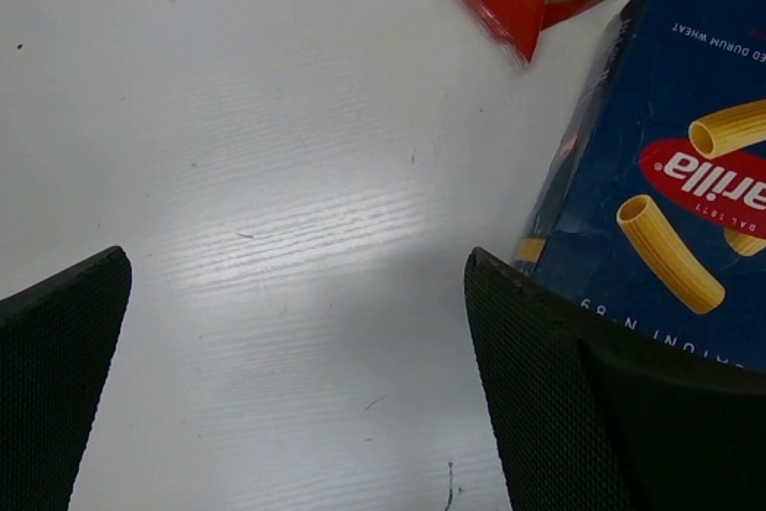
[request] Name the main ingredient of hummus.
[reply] Chickpeas
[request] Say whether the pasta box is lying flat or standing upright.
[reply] The pasta box is lying flat.
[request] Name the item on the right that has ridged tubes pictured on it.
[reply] A box of pasta
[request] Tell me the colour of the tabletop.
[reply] The tabletop is white.
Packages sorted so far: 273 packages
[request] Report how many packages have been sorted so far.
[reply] 273 packages
[request] Give me the side offset to the dark blue box seen at 705,202, measured from the fingertips. Tell me briefly.
[reply] Should be 18.5 cm to the right.
[request] Let me know the depth of the dark blue box seen at 705,202. Tell me briefly.
[reply] 26.3 cm or so.
